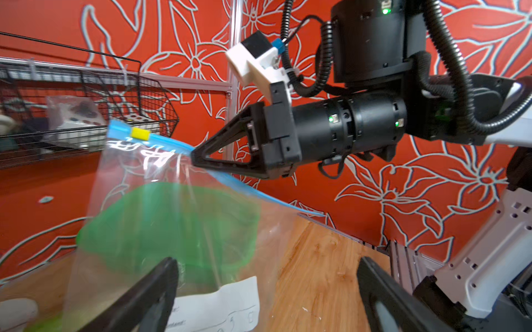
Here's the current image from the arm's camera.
How much does the wrist need to advance for the fingertips to be even with the blue strip at 119,130? In millimetres, please. Just the number. Answer: 92
how much do we translate the arm in the plane normal to the approach direction to target the blue strip at 119,130
In millimetres, please. Answer: left by 130 and up by 37
